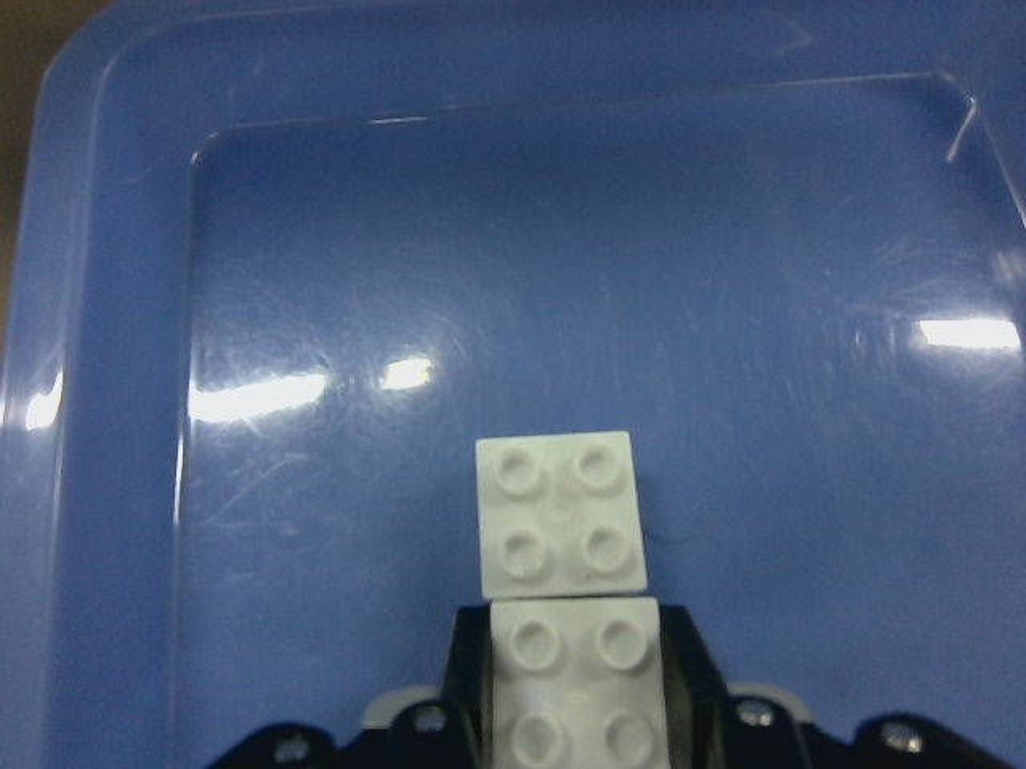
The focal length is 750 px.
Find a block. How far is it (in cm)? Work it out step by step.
Pixel: (557, 497)
Edges: (557, 436), (564, 594)
Apparent size = sqrt((564 - 557)^2 + (594 - 436)^2) = 158 px
Physical size: about 3.1 cm
Distance = focal length * physical size / apparent size = 750 * 3.1 / 158 = 14.7 cm
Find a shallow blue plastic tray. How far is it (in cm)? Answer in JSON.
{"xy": [340, 241], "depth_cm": 19.2}
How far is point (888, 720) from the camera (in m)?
0.108
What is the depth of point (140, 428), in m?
0.169
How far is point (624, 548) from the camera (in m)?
0.141
